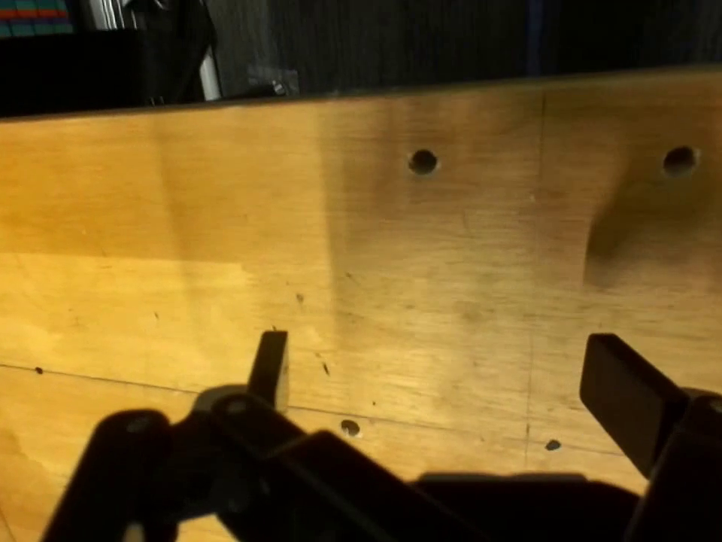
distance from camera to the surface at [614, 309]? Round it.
21 centimetres
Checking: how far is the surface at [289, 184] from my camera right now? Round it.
22 centimetres
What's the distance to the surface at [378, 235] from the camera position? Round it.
22 centimetres
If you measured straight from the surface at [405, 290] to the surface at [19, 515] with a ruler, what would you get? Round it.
38 centimetres
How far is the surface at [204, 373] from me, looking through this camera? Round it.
29 centimetres
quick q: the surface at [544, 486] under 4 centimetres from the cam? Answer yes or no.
no
